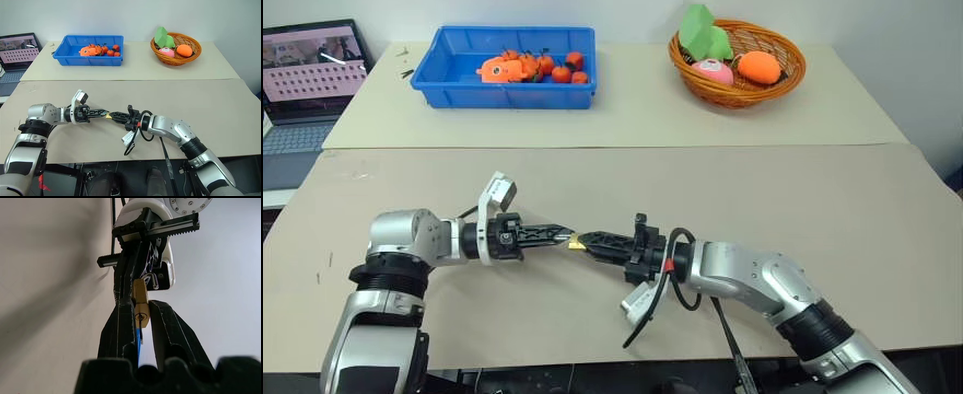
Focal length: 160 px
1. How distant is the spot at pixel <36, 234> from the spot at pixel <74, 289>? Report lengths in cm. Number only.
8.0
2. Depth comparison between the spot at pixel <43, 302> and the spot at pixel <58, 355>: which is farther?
spot at pixel <58, 355>
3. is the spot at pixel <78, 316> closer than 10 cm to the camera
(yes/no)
No.
